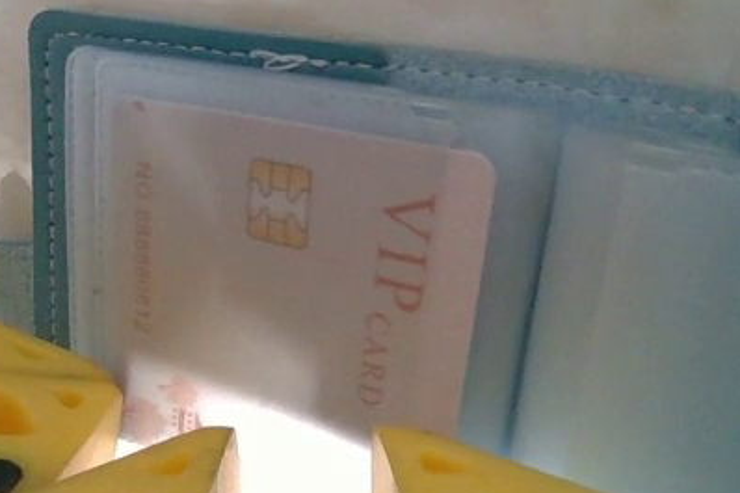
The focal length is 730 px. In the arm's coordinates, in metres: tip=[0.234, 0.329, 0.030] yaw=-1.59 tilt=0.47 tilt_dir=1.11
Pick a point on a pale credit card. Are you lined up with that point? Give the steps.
Pale credit card: pixel (294, 265)
Spot straight below the gripper: (334, 422)
Offset right in the image ≈ -0.005 m
Offset up in the image ≈ 0.022 m
Image right, in the arm's axes = (cos(yaw), sin(yaw)) = (cos(-1.59), sin(-1.59)) = (-0.019, -1.000)
Image up, in the arm's axes = (-sin(yaw), cos(yaw)) = (1.000, -0.019)
Move = offset right · image right + offset up · image up = -0.005 · (-0.019, -1.000) + 0.022 · (1.000, -0.019) = (0.022, 0.005) m
New position = tip + move = (0.234, 0.329) + (0.022, 0.005) = (0.256, 0.334) m
Distance to move = √(0.022² + 0.005²) = 0.023 m
Lined up (within 0.02 m)? 0.023 ≥ 0.02, so no
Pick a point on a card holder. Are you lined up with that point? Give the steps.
Card holder: pixel (692, 242)
Spot straight below the gripper: (334, 422)
Offset right in the image ≈ 0.041 m
Offset up in the image ≈ 0.030 m
Image right, in the arm's axes = (cos(yaw), sin(yaw)) = (cos(-1.59), sin(-1.59)) = (-0.019, -1.000)
Image up, in the arm's axes = (-sin(yaw), cos(yaw)) = (1.000, -0.019)
Move = offset right · image right + offset up · image up = 0.041 · (-0.019, -1.000) + 0.030 · (1.000, -0.019) = (0.029, -0.042) m
New position = tip + move = (0.234, 0.329) + (0.029, -0.042) = (0.263, 0.287) m
Distance to move = √(0.029² + (-0.042)²) = 0.051 m
Lined up (within 0.02 m)? 0.051 ≥ 0.02, so no
